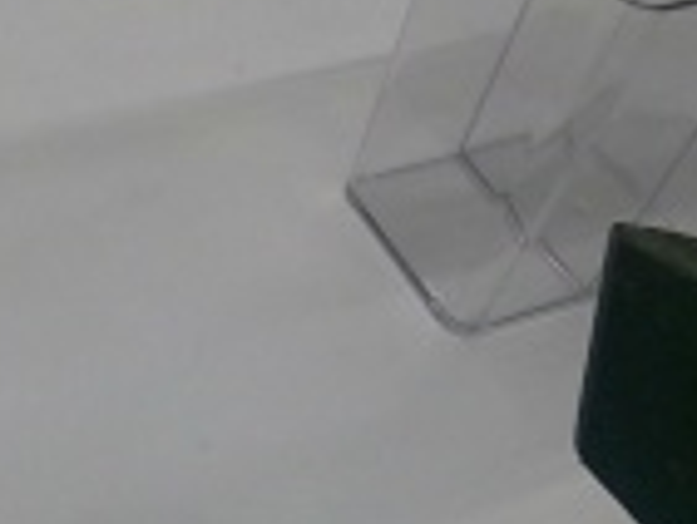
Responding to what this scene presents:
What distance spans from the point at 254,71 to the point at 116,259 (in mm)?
94

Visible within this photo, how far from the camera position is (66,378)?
0.815 ft

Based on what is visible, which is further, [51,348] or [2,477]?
[51,348]

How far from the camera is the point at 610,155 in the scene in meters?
0.255

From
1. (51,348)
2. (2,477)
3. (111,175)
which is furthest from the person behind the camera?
(111,175)

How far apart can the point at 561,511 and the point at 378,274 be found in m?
0.077

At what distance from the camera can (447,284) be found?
0.293m

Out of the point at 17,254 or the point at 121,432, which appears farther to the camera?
the point at 17,254

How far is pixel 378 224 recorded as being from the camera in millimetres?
306

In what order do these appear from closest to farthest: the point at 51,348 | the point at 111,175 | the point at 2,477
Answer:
the point at 2,477 → the point at 51,348 → the point at 111,175

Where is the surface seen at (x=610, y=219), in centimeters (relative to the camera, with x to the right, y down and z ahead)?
(6.1, -1.0, 27.8)

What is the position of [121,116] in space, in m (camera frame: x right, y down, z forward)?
(-0.068, -0.043, 0.314)

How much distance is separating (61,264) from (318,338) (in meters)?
0.069

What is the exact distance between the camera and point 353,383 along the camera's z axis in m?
0.271

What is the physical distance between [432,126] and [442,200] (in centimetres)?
2.0

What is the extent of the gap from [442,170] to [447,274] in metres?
0.029

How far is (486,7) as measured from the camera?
0.249 metres

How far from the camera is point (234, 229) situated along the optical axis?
0.967 feet

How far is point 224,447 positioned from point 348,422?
0.103 feet

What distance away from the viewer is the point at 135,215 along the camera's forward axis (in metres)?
0.289

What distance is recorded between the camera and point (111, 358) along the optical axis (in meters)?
0.256

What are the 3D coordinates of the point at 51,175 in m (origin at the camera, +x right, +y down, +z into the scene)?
(-0.083, -0.024, 0.292)
